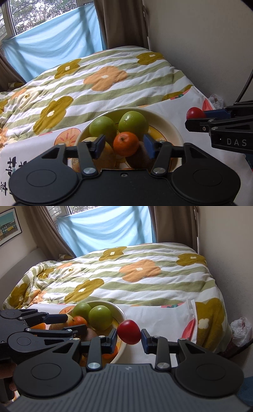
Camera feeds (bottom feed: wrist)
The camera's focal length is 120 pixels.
<question>Report the depth value at the red tomato at (129, 331). Use mm.</question>
<answer>135 millimeters</answer>
<question>Report the depth value at the pale blue sheet at (107, 226). Use mm.</question>
<answer>1271 millimeters</answer>
<question>Please work out how wide the red tomato at (129, 331) is. Use mm.</question>
<answer>26 millimeters</answer>
